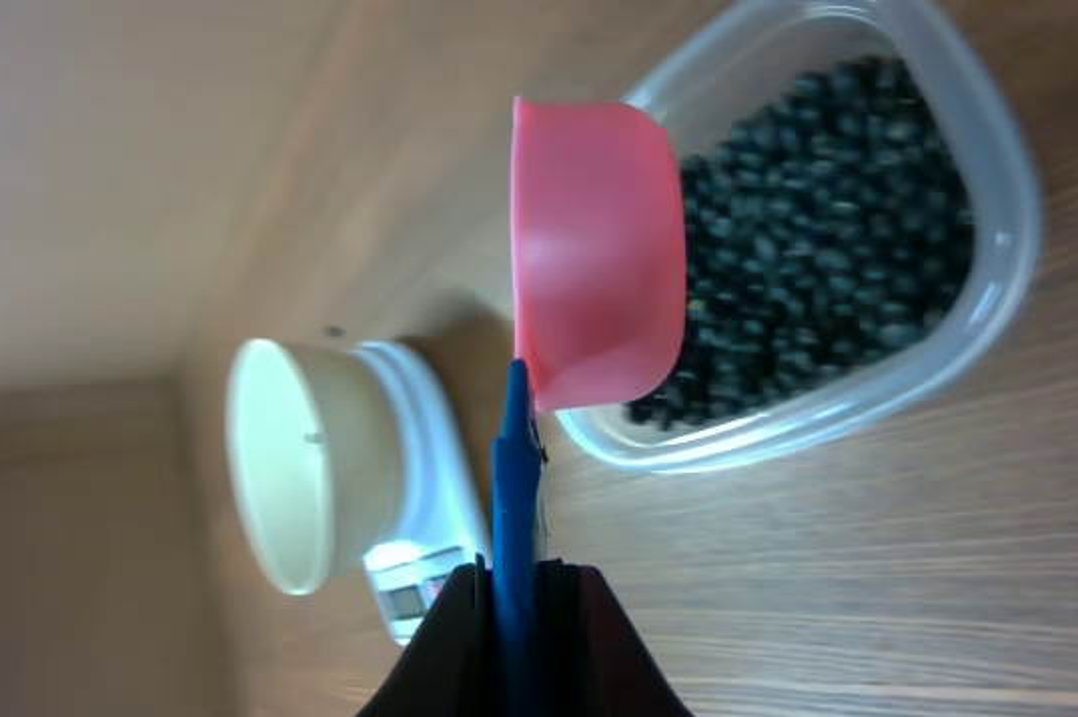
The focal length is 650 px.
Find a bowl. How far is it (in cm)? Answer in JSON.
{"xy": [776, 39], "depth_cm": 18.3}
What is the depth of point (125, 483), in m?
1.033
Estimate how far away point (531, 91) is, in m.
0.350
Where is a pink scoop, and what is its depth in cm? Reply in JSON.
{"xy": [600, 227], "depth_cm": 12.5}
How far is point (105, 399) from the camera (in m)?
1.052
